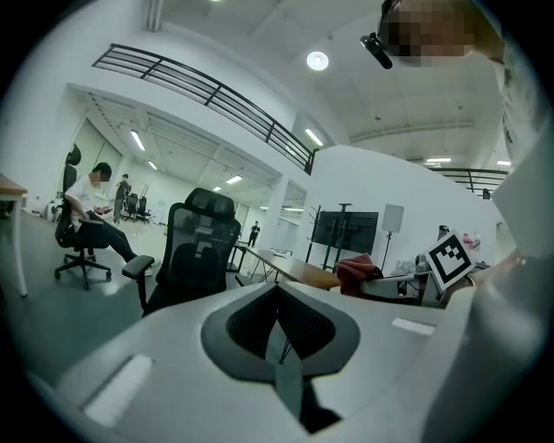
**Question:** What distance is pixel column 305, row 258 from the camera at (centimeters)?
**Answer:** The camera is 288.8 cm from pixel column 305, row 258.

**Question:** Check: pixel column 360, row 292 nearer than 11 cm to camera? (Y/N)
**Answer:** N

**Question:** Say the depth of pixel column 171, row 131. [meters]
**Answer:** Roughly 2.237 m.

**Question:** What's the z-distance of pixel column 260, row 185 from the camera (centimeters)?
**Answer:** Pixel column 260, row 185 sits about 453.4 cm away.

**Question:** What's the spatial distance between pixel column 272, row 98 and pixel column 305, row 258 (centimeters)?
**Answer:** ~426.5 cm

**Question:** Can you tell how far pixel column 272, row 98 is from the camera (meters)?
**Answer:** Estimated at 2.803 m.

